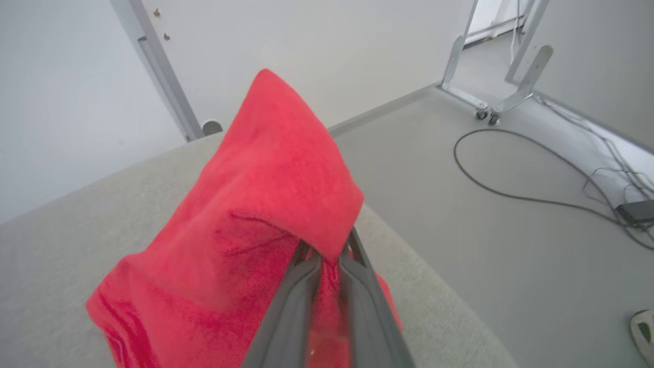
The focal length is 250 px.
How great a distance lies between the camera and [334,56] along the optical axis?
639 mm

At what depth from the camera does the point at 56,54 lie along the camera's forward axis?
1.120 ft

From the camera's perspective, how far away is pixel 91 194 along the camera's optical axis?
31.6cm

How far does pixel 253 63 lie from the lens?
0.532 m

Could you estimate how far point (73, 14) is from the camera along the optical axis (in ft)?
1.072

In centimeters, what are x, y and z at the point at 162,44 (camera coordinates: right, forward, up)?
(-29.0, 42.7, 24.2)

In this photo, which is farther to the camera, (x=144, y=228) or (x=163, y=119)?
(x=163, y=119)

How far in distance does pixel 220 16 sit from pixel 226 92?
14.4 cm

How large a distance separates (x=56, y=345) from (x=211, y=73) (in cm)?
47.0

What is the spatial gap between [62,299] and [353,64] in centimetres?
71.6

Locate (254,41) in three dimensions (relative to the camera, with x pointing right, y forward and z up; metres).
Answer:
(-0.151, 0.508, 0.290)

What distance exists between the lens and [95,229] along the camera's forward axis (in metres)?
0.272

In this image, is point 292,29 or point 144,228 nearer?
point 144,228

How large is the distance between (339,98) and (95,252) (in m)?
0.636

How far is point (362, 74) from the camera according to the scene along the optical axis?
0.727 m

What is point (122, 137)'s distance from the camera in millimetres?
459

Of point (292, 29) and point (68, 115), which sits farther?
point (292, 29)

